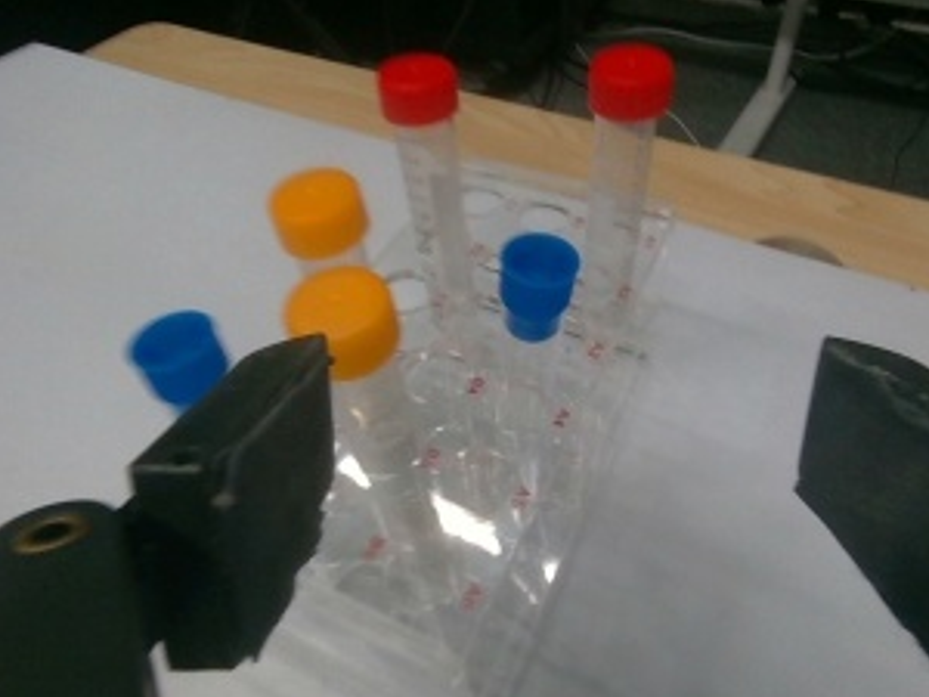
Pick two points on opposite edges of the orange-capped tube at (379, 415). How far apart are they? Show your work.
True span ≈ 7.2 cm
Endpoints: (323, 270), (451, 602)
Span in pixels = sqrt((451 - 323)^2 + (602 - 270)^2) = 356 px
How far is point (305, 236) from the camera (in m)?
0.145
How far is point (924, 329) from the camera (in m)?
0.273
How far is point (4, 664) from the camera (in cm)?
4.6
